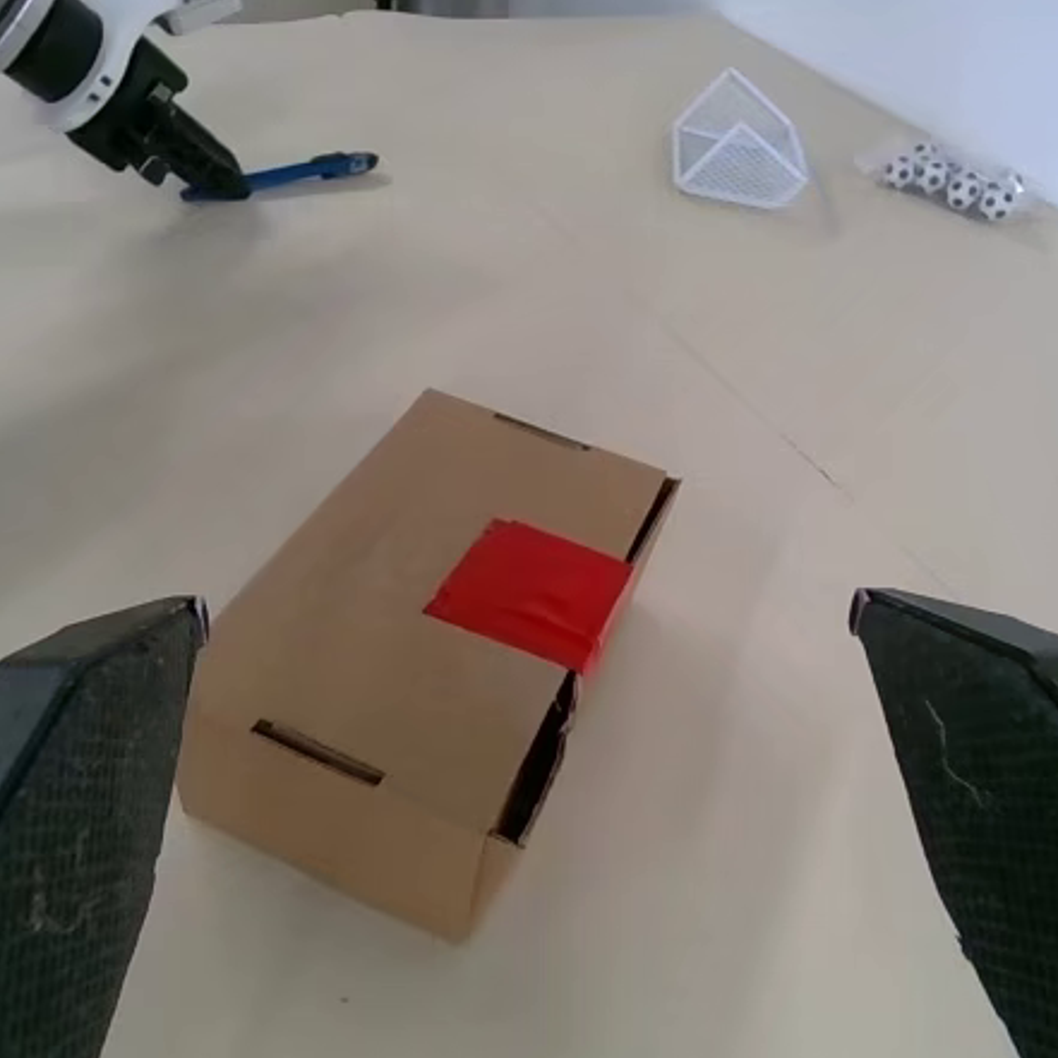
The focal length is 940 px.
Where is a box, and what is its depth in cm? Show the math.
Pixel: (389, 680)
Edges: (254, 577), (572, 712)
Span in pixels = √((572 - 254)² + (712 - 577)²) = 345 px
Physical span ≈ 9.2 cm
Distance from the camera = focal length × physical span / span in pixels = 940 × 9.2 / 345 = 25.1 cm
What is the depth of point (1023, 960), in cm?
7.2
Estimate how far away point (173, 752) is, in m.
0.094
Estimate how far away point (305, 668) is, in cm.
23.1
